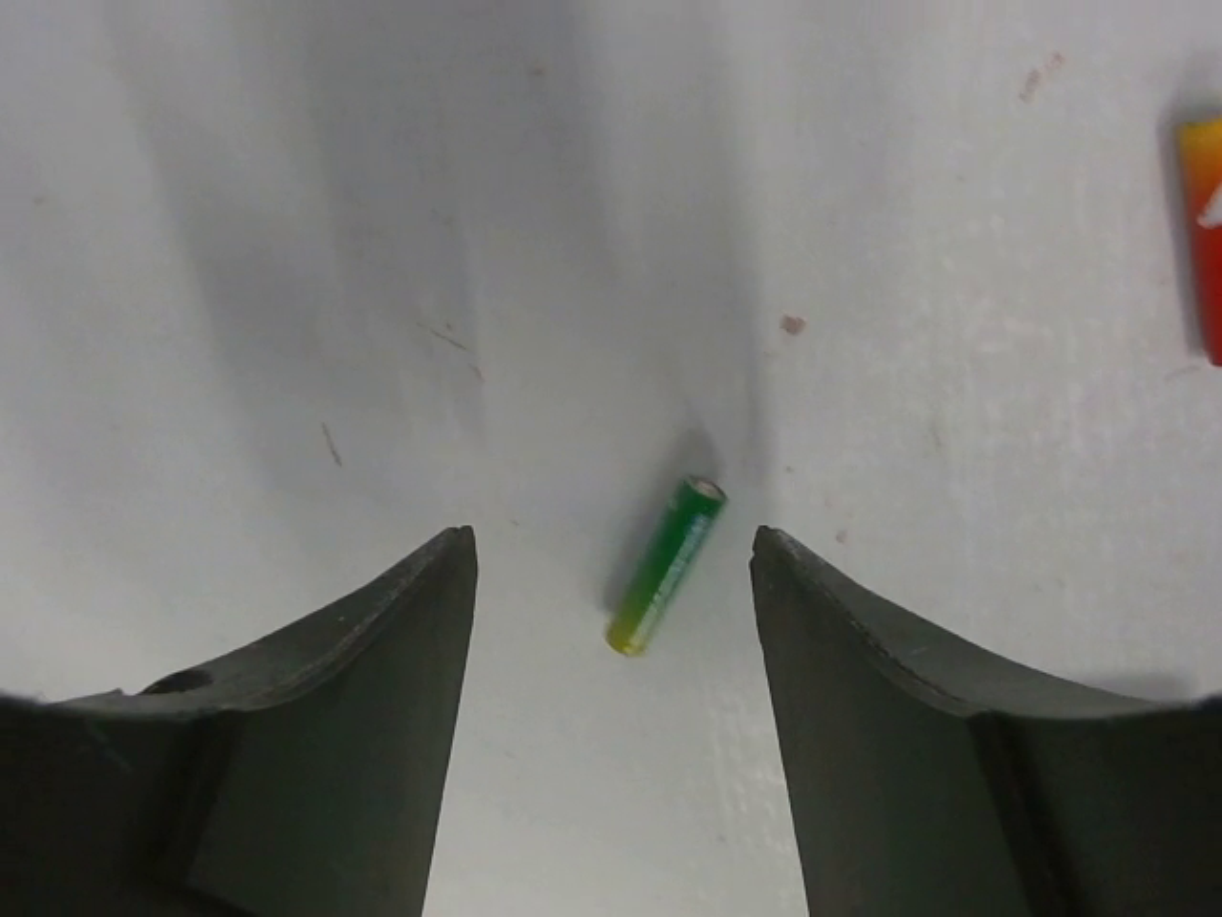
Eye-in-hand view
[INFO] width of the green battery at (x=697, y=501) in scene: 1 cm
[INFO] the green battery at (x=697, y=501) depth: 16 cm
